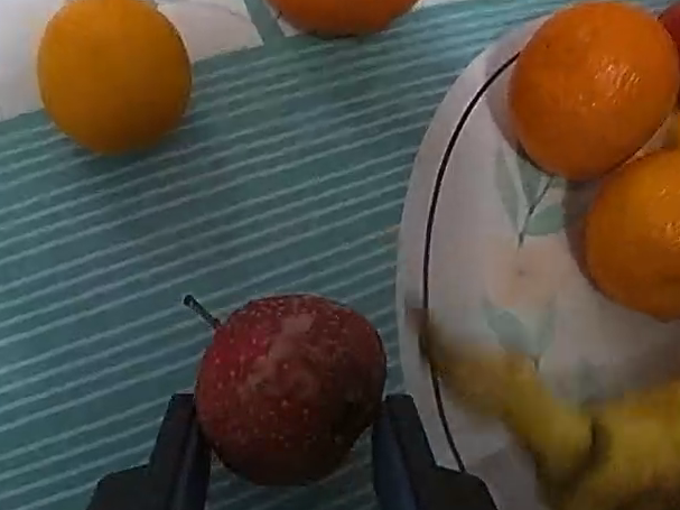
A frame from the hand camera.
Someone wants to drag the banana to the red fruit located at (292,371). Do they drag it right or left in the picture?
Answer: left
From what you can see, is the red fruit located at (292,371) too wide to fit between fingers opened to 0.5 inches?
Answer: yes
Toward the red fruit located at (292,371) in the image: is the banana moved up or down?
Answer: up
